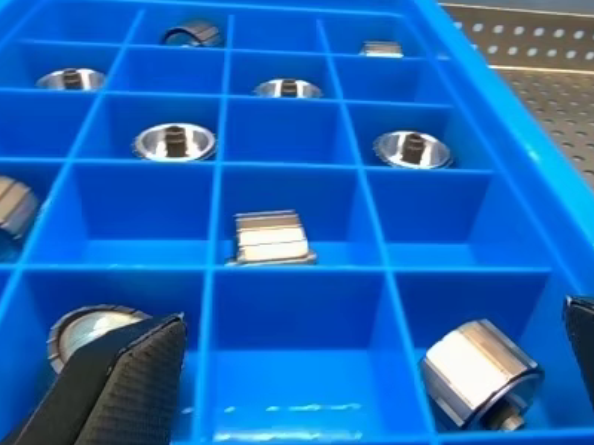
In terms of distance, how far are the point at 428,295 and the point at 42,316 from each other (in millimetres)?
112

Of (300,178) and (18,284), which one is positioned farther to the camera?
(300,178)

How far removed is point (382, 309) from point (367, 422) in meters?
0.033

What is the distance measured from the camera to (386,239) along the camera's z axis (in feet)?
0.755

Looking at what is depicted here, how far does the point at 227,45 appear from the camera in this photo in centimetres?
30.8

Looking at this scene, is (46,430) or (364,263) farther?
(364,263)

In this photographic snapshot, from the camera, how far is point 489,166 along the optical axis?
0.717ft

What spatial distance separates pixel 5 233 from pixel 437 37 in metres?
0.214

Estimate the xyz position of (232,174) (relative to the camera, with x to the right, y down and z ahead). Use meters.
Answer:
(-0.023, -0.017, 0.211)

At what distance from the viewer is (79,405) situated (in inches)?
2.73

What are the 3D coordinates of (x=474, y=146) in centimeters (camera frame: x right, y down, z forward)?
(7.1, -3.1, 23.3)

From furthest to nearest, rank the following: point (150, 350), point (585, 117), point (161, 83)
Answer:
point (585, 117) > point (161, 83) > point (150, 350)

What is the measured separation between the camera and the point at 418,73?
0.306m

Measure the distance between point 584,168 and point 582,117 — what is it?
84 mm

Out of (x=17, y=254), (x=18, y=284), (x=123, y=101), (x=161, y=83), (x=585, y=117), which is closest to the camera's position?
(x=18, y=284)

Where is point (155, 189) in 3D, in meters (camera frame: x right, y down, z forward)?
(-0.051, -0.012, 0.214)

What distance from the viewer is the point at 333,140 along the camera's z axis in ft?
0.867

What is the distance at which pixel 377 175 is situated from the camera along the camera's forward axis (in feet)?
0.703

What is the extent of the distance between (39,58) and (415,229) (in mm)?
201

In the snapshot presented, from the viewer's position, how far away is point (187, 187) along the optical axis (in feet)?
0.702

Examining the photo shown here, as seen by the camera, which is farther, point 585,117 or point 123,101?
point 585,117

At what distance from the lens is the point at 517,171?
19.9 centimetres

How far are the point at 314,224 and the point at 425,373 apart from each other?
3.42 inches
